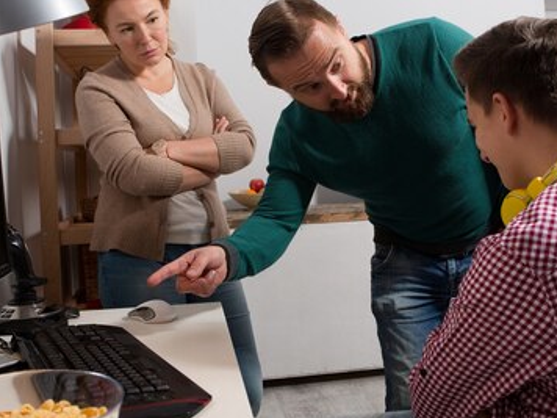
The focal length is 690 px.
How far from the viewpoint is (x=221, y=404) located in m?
0.84

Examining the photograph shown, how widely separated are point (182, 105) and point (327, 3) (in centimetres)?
176

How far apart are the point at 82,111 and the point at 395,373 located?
95 centimetres

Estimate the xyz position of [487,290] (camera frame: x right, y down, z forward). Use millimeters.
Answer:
(249, 96, 826)

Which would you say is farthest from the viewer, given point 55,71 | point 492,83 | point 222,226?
point 55,71

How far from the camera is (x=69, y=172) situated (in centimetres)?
280

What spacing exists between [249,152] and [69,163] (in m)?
1.30

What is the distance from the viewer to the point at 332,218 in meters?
2.91

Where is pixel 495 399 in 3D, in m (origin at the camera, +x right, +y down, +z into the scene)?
(0.27, 0.24, 0.86)

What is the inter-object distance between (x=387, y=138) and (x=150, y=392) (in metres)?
0.80

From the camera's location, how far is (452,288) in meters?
1.50

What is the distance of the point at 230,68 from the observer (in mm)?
3243

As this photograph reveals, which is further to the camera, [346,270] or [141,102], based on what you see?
[346,270]

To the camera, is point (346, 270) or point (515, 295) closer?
point (515, 295)

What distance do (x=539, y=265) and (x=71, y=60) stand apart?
6.95 feet

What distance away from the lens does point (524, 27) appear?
1020 mm

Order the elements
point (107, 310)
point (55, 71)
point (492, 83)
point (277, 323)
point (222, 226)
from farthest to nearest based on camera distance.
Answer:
point (277, 323), point (55, 71), point (222, 226), point (107, 310), point (492, 83)

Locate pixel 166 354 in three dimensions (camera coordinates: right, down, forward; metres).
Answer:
(-0.17, 0.22, 1.08)

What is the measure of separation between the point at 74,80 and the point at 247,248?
172 centimetres

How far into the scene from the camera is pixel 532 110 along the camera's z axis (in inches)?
39.1

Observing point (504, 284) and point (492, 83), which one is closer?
point (504, 284)

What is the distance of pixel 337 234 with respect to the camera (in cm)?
291

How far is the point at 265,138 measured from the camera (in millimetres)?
3291
